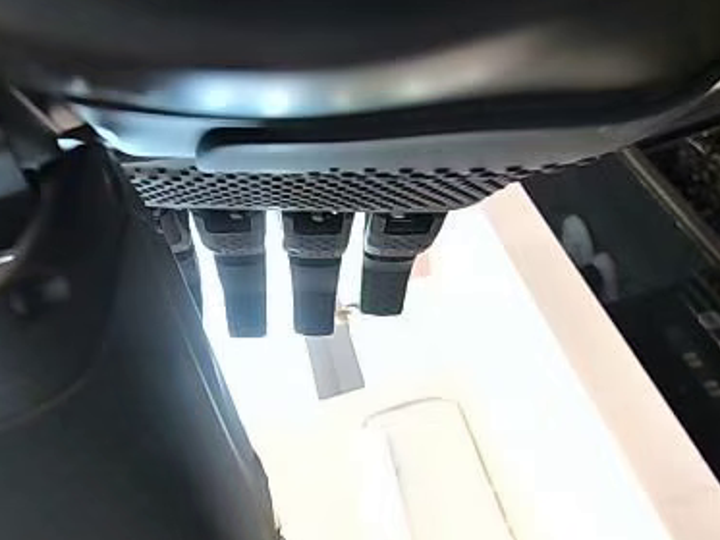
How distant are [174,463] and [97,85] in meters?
0.036

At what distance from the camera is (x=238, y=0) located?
0.142 ft

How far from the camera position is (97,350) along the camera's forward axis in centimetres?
4.9

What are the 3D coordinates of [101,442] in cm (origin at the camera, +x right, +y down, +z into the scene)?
(-2.4, 1.6, 5.0)

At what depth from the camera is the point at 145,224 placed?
0.058m

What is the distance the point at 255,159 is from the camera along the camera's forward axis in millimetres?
63

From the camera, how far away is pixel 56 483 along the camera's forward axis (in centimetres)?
4.9

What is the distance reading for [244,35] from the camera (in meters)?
0.045

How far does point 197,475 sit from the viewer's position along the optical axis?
0.192ft

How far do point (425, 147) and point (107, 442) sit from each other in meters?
0.043

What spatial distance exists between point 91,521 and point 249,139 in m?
0.040

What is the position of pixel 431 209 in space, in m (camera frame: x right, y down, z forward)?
(0.012, -0.010, 0.104)

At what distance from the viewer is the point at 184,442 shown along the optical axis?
5.7 centimetres

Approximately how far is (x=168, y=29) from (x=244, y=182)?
4.1 cm

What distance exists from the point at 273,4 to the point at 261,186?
0.151 feet

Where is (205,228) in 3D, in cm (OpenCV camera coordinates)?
(-4.0, -1.0, 14.6)

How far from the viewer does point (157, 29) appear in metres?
0.043
